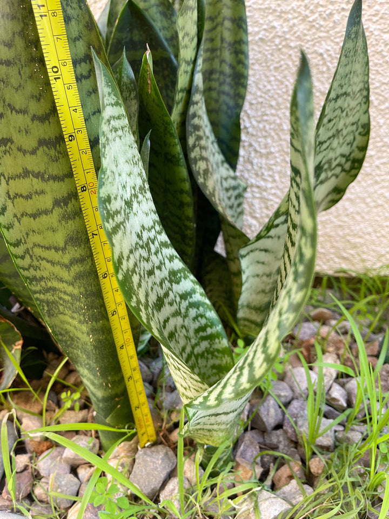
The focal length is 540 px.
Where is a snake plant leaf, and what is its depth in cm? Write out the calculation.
Location: (291, 293)
Endpoints: (218, 444), (304, 58)
Size in pixels = √((304 − 218)² + (444 − 58)²) = 395 px
True size ≈ 22.6 cm
Depth = focal length × true size / size in pixels = 540 × 22.6 / 395 = 30.9 cm
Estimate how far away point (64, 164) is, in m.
0.396
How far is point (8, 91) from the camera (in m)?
0.371
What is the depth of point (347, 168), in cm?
42.5
